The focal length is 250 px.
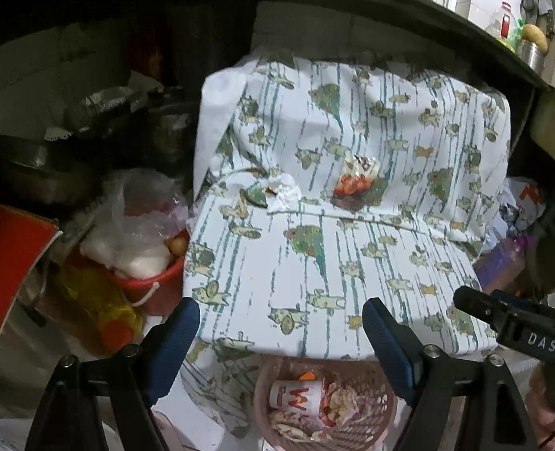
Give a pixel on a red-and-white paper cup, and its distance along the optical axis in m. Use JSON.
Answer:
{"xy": [296, 397], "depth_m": 0.367}

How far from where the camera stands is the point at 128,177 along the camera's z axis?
1.233 feet

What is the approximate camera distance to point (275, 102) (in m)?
0.409

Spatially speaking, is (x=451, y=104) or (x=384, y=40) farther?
(x=384, y=40)

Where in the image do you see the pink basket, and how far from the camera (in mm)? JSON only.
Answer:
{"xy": [355, 436], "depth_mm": 311}

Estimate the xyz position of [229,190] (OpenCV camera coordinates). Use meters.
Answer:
(-0.088, -0.064, 0.440)

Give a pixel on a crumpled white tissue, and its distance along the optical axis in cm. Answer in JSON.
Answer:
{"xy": [284, 195], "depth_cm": 43.6}

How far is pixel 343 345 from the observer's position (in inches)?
10.82

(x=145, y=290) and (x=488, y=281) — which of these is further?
(x=488, y=281)

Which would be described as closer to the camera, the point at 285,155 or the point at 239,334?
the point at 239,334

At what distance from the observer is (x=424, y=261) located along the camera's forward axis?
0.406m

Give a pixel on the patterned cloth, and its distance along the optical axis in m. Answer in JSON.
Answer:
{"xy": [362, 253], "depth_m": 0.403}

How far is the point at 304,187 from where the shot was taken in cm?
48.4

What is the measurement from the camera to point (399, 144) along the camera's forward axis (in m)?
0.413

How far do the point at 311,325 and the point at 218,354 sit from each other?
15.6 centimetres

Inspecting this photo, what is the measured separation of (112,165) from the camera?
45.2cm

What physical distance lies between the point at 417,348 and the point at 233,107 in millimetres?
437

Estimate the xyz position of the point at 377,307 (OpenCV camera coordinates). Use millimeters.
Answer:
(45, 37, 101)

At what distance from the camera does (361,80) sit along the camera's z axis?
15.90 inches

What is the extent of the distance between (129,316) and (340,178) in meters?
0.524

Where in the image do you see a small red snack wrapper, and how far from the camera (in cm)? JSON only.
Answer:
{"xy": [356, 181], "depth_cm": 44.5}

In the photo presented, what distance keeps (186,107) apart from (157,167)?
0.158 metres
